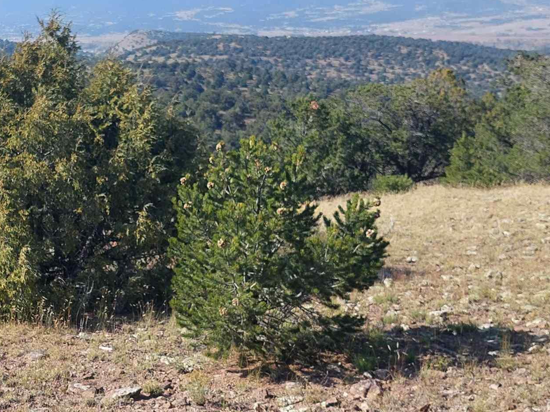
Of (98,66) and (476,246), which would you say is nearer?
(98,66)

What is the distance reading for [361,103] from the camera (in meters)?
45.7

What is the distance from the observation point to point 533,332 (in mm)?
9888

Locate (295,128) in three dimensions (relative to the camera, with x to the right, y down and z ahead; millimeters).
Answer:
(957, -4815, 42750)

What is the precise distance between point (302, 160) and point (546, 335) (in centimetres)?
390

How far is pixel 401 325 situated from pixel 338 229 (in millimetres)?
2662

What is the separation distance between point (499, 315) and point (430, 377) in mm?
2837

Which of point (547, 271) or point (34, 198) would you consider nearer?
point (34, 198)

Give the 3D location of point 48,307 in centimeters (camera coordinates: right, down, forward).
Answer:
(-352, 160, 1008)

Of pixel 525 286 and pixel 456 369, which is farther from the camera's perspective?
pixel 525 286

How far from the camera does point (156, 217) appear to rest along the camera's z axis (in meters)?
10.9

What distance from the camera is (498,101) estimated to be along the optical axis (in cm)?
4746

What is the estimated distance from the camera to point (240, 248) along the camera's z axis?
305 inches

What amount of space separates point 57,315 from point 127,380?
9.16 feet

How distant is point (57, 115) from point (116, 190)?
1537mm

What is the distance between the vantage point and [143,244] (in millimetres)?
10484

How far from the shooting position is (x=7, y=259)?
374 inches

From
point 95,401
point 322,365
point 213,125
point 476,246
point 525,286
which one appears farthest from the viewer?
point 213,125

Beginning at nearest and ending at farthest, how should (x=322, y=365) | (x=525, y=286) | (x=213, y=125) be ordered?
(x=322, y=365) → (x=525, y=286) → (x=213, y=125)

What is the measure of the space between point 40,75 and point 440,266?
8.31m

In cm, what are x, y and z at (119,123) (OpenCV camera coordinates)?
(-269, -142, 1134)

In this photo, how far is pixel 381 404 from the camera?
7.58m

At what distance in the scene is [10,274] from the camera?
9552mm
